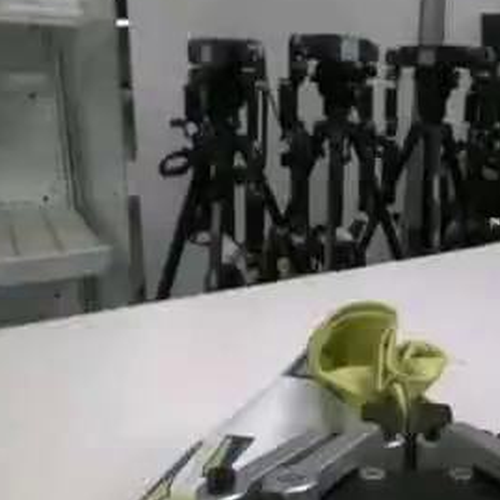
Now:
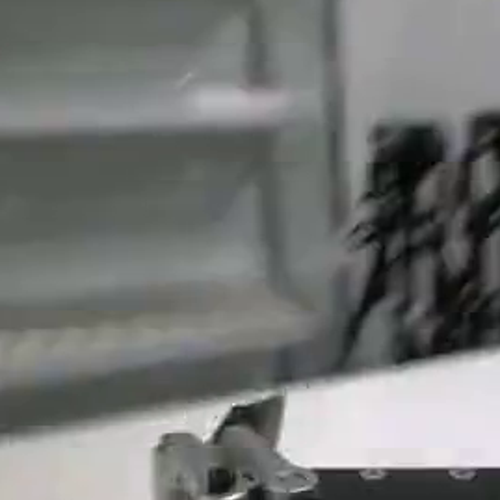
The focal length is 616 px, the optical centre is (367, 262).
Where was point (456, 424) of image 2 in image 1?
[218, 359]
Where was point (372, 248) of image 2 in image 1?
[189, 176]
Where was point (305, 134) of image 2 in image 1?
[101, 42]
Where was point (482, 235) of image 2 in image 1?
[307, 166]
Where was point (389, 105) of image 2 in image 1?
[218, 21]
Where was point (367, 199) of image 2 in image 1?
[178, 124]
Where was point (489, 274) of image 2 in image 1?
[314, 207]
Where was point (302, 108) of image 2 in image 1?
[93, 10]
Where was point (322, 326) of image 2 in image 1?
[119, 259]
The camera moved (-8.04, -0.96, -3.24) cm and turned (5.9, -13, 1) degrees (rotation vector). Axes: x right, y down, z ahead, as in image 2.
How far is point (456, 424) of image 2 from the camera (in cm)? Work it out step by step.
In image 1: (218, 359)
Lens distortion: small
With the camera's turn undone = (218, 359) rotated by (-5.9, 13, -1) degrees = (361, 423)
Disparity in x = 361 − 456 = -95 px
Pixels from centre = 361 − 367 = -6 px
Depth = (focal length × move right − pixels from centre × move ahead) / disparity = (616 × (-8.04) − (-6) × (-3.24)) / (-95) = (-4952.64 − 19.44) / (-95) = -4972.08 / (-95) = 52.3 cm
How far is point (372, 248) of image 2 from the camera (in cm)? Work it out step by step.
In image 1: (189, 176)
Lens distortion: small
With the camera's turn undone = (189, 176) rotated by (-5.9, 13, -1) degrees = (334, 244)
Disparity in x = 334 − 372 = -38 px
Pixels from centre = 334 − 367 = -33 px
Depth = (focal length × move right − pixels from centre × move ahead) / disparity = (616 × (-8.04) − (-33) × (-3.24)) / (-38) = (-4952.64 − 106.92) / (-38) = -5059.56 / (-38) = 133.1 cm
